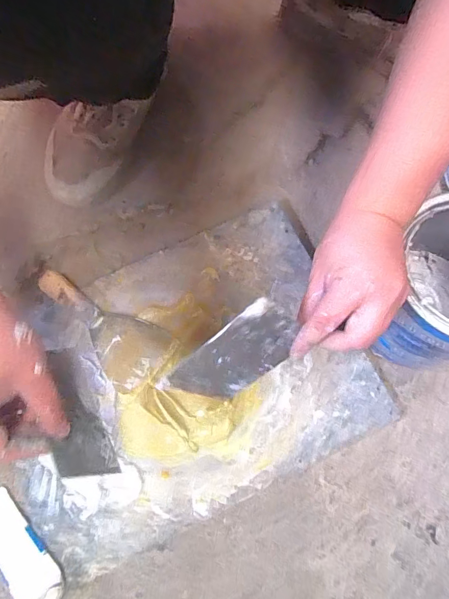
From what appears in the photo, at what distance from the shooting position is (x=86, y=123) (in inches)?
18.48

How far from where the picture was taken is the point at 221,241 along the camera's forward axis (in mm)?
521

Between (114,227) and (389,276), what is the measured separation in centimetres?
38.0

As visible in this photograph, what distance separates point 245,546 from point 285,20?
0.705 m

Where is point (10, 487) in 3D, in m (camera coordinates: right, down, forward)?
(-0.250, 0.219, 0.446)

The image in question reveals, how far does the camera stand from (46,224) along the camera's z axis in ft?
1.723

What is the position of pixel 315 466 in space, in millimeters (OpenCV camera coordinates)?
(107, 198, 452)

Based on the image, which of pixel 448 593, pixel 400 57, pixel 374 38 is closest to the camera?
pixel 400 57

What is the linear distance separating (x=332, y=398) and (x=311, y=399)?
0.084ft

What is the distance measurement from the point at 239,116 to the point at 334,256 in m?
0.370

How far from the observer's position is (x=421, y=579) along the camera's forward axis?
1.394ft

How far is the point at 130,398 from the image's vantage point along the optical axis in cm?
45.9

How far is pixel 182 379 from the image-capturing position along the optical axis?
0.340 metres

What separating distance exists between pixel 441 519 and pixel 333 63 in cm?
62.5

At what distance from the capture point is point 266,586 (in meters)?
0.425

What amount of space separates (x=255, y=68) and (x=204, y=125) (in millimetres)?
120

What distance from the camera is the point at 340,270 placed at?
0.970ft

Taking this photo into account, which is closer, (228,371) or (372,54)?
(228,371)

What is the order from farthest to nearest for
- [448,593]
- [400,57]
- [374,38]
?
[374,38] > [448,593] > [400,57]

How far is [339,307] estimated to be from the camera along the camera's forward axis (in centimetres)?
28.9

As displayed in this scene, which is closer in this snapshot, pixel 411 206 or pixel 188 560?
pixel 411 206

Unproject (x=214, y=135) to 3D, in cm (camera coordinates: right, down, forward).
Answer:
(-1.5, -24.2, 56.5)

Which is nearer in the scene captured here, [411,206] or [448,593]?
[411,206]
